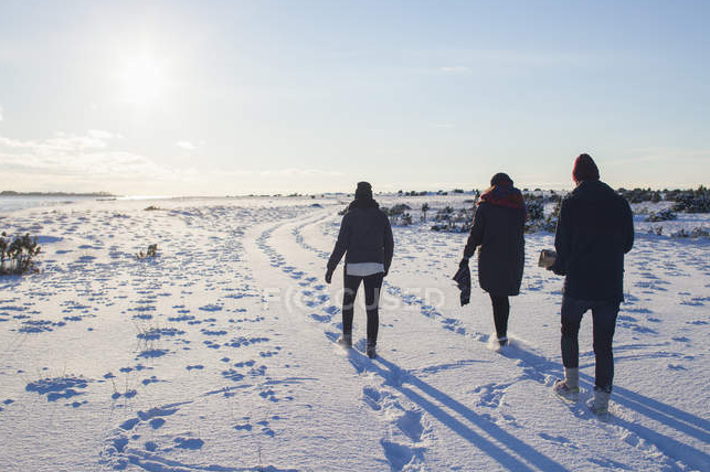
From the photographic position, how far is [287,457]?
9.36 ft

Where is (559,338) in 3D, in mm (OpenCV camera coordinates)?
(2653, 1328, 5443)

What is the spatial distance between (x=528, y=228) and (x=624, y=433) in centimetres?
1681

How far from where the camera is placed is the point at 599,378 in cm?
343

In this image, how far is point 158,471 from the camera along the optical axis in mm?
2683

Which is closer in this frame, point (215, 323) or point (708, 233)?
point (215, 323)

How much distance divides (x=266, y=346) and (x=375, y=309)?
1.43 meters

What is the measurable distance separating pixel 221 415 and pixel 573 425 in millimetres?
2815

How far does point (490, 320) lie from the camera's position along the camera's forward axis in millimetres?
6333

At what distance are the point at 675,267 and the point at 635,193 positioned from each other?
76.2 ft

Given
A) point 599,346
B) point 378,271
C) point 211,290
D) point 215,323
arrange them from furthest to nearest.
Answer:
point 211,290, point 215,323, point 378,271, point 599,346

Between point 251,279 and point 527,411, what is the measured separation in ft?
22.8

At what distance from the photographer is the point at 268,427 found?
3247 millimetres

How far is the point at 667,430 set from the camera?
3.20 metres

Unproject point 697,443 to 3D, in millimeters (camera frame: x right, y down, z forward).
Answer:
(2478, 1508, 3037)

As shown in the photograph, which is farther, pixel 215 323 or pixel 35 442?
pixel 215 323

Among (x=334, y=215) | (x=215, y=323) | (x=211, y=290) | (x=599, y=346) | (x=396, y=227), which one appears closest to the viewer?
(x=599, y=346)

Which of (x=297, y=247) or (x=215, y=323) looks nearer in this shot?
(x=215, y=323)

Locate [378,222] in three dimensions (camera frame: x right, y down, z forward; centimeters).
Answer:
(27, -16, 489)

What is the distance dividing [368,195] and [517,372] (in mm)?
2488

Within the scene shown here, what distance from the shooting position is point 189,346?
5.07 metres

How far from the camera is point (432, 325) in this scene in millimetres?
6042

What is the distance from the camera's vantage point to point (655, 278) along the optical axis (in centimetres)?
902
